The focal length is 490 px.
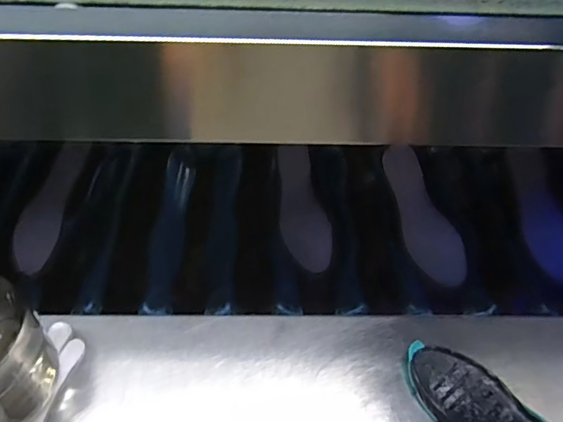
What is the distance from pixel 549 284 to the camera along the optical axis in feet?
2.498

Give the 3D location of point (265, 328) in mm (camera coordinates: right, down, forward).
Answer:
(-21, 148, 631)

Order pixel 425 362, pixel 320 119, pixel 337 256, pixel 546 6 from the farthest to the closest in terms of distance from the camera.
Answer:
pixel 320 119
pixel 337 256
pixel 425 362
pixel 546 6

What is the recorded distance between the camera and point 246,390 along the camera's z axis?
1.930ft

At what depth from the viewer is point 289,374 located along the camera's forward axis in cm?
60.0

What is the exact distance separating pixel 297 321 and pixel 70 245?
14.33 inches

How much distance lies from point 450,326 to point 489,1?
0.410 m

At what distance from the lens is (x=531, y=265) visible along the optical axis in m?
0.781

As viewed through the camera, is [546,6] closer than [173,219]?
Yes

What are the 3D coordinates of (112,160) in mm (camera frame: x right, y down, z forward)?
(-285, -85, 810)

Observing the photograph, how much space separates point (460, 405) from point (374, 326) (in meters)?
0.130

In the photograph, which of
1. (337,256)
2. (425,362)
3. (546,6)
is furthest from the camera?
(337,256)

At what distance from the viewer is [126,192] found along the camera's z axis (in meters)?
0.822

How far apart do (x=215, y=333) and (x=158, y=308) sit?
113mm

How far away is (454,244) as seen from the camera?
0.743 m

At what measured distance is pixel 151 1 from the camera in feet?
1.205

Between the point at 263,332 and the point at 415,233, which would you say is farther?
the point at 415,233

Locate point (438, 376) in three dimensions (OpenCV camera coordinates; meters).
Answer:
(0.183, 0.193, 0.592)

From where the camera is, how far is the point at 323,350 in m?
0.618

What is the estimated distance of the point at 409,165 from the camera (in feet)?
2.549

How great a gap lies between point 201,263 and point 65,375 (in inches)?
9.69

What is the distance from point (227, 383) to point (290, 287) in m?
0.177

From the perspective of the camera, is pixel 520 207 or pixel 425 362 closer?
pixel 425 362
